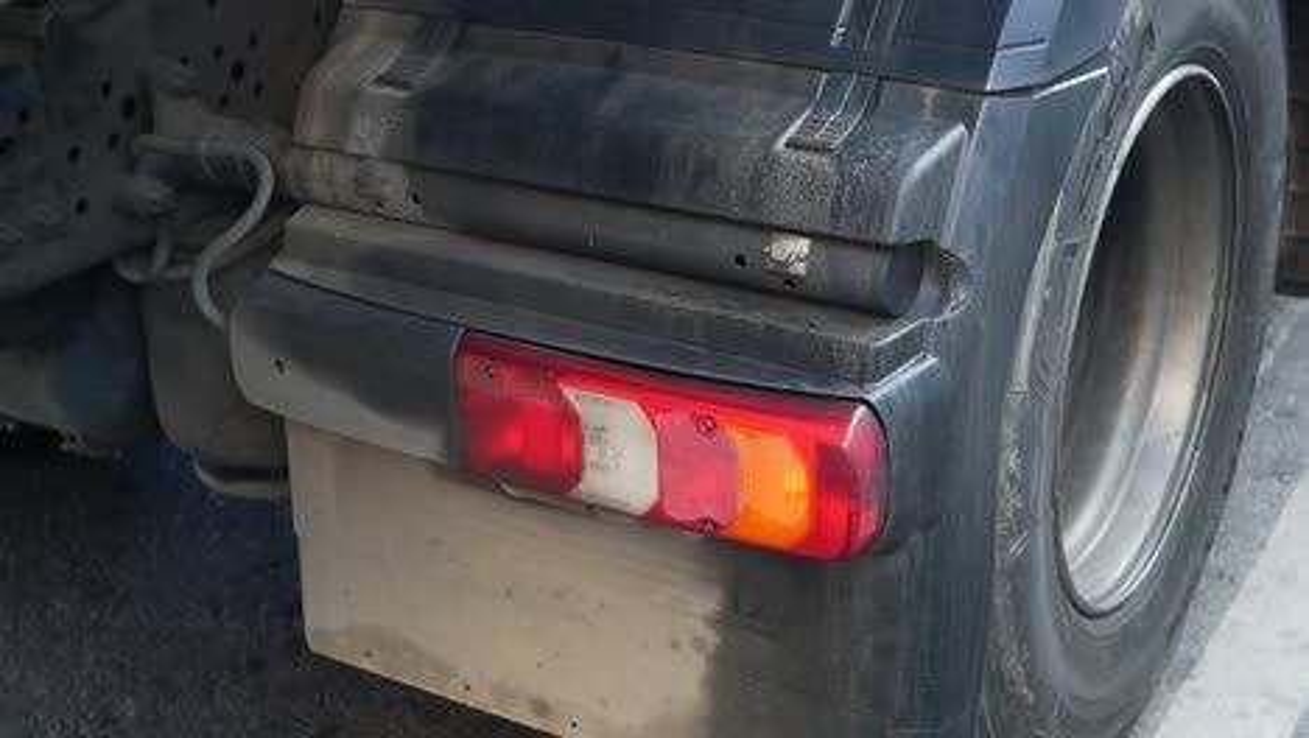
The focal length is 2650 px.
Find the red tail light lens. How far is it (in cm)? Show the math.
Position in the image: (675, 448)
Edge pixels: (462, 398), (882, 498)
Apparent span = sqrt((882 - 462)^2 + (498 - 398)^2) = 432 px
Actual span ≈ 35.8 cm
Distance = focal length * actual span / apparent span = 2650 * 35.8 / 432 = 219.6 cm
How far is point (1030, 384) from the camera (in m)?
2.352
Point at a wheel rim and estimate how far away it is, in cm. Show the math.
Position in the image: (1145, 342)
Edge pixels: (1095, 610), (1195, 68)
Apparent span = sqrt((1195 - 1095)^2 + (610 - 68)^2) = 551 px
Actual span ≈ 61.7 cm
Distance = focal length * actual span / apparent span = 2650 * 61.7 / 551 = 296.7 cm
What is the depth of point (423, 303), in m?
2.316
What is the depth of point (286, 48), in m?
2.569
